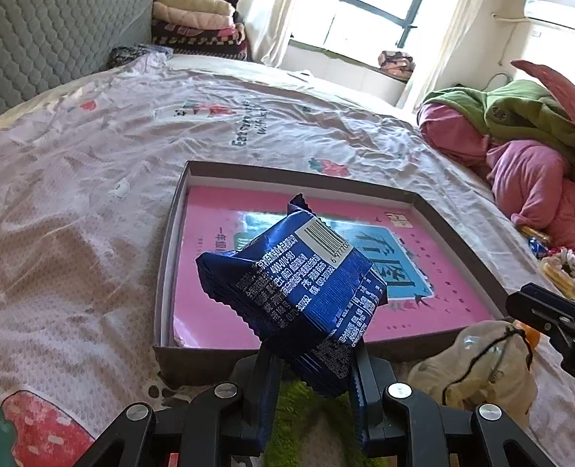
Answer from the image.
What depth does the camera see pixel (294,350) at? A rough figure will do. Reply in plain English. -> The z-distance from the camera to pixel (294,350) is 95 millimetres.
Measured from the camera, is pixel (352,271) farther than pixel (62,311)? (Y/N) -> N
Report the depth value at pixel (401,111). A rough figure will do. Reply in plain English. -> The camera sees pixel (401,111) at a depth of 1338 millimetres.
What is the distance between the camera and pixel (360,12)? A rough figure will do. Reply in plain English. -> The depth at pixel (360,12) is 2672 millimetres.
What is the distance between pixel (401,111) and pixel (360,12), measured point to point? A rough figure will do. Reply in plain English. -> Straight-line distance, pixel (401,111) to pixel (360,12): 2376 millimetres.
What's the distance from my viewpoint to pixel (367,113)? A rough figure will do. Reply in plain English. -> The depth at pixel (367,113) is 871 millimetres.
Could you estimate how far pixel (287,143) is from the camera? A rough figure will do. Reply in plain English. -> The estimated depth of pixel (287,143) from the camera is 488 millimetres.
